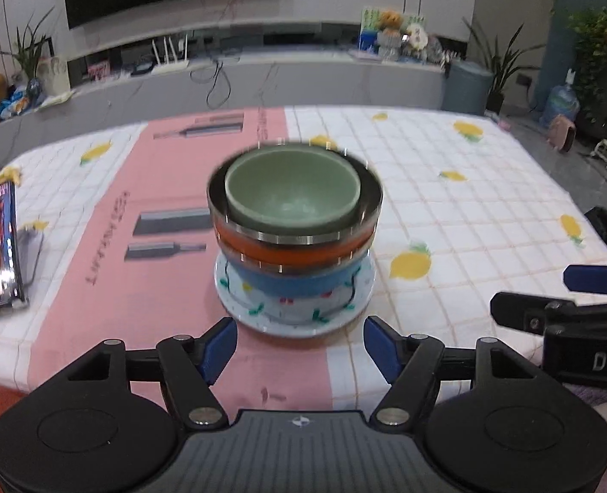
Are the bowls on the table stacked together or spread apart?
The bowls are stacked together, one inside another.
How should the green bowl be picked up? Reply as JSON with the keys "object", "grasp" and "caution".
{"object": "green bowl", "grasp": "pinch the rim and lift straight up", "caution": "lift slowly so the bowls underneath do not come up or tip"}
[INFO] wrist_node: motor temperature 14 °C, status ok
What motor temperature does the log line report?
14 °C
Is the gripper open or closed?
It is open.
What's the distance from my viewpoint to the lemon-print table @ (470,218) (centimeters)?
39.2 centimetres
